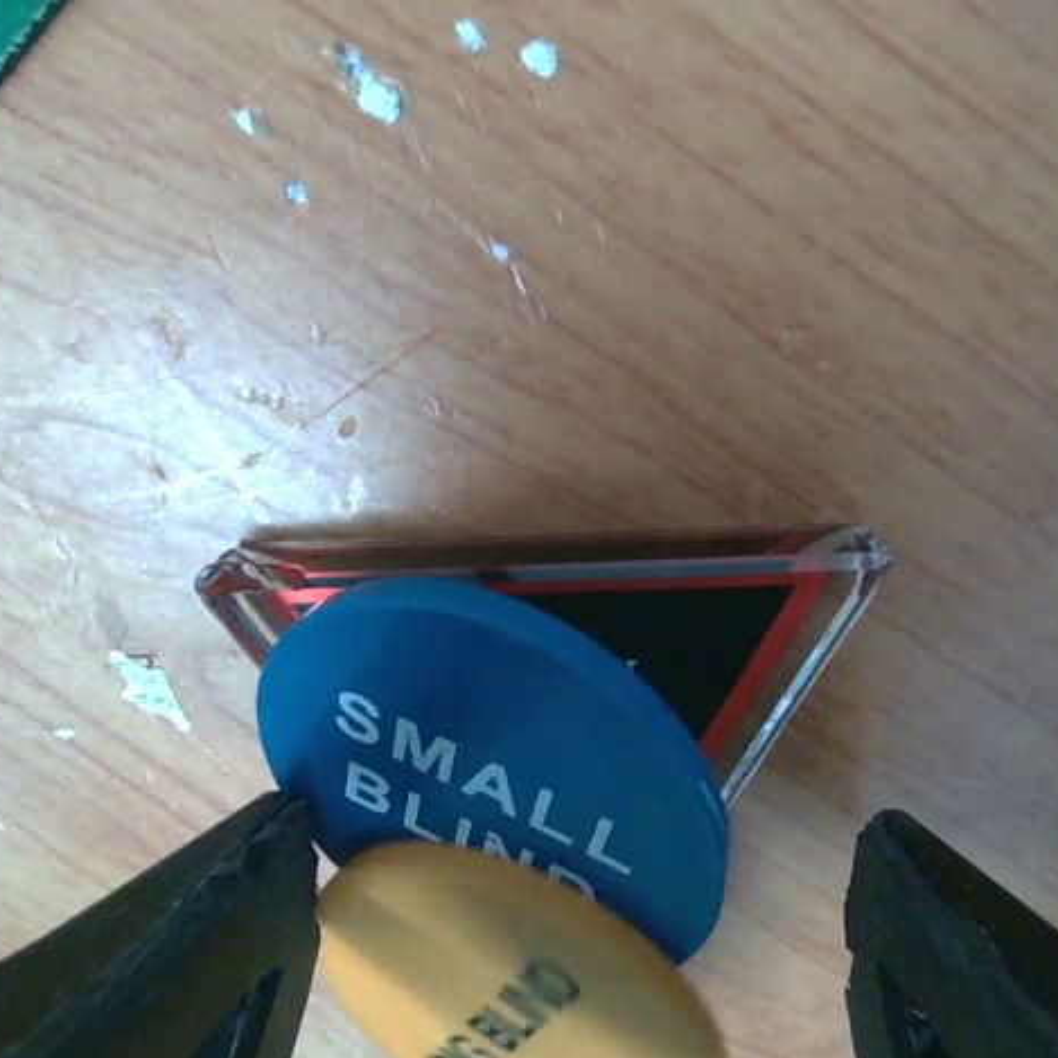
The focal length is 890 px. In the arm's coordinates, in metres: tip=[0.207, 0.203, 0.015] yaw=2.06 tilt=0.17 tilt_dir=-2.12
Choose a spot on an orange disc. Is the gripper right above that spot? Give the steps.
Orange disc: pixel (481, 971)
Spot straight below the gripper: (592, 838)
Offset right in the image ≈ -0.010 m
Offset up in the image ≈ -0.004 m
Image right, in the arm's axes = (cos(yaw), sin(yaw)) = (cos(2.06), sin(2.06)) = (-0.470, 0.883)
Image up, in the arm's axes = (-sin(yaw), cos(yaw)) = (-0.883, -0.470)
Move = offset right · image right + offset up · image up = -0.010 · (-0.470, 0.883) + (-0.004) · (-0.883, -0.470) = (0.008, -0.007) m
New position = tip + move = (0.207, 0.203) + (0.008, -0.007) = (0.215, 0.196) m
Length of the move = √(0.008² + (-0.007)²) = 0.011 m
Lined up (within 0.02 m)? 0.011 < 0.02, so yes
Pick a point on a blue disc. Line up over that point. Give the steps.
Blue disc: pixel (431, 709)
Spot straight below the gripper: (592, 838)
Offset right in the image ≈ -0.013 m
Offset up in the image ≈ 0.022 m
Image right, in the arm's axes = (cos(yaw), sin(yaw)) = (cos(2.06), sin(2.06)) = (-0.470, 0.883)
Image up, in the arm's axes = (-sin(yaw), cos(yaw)) = (-0.883, -0.470)
Move = offset right · image right + offset up · image up = -0.013 · (-0.470, 0.883) + 0.022 · (-0.883, -0.470) = (-0.013, -0.022) m
New position = tip + move = (0.207, 0.203) + (-0.013, -0.022) = (0.194, 0.181) m
Length of the move = √((-0.013)² + (-0.022)²) = 0.026 m
Lined up before the move (within 0.02 m)? 0.026 ≥ 0.02, so no
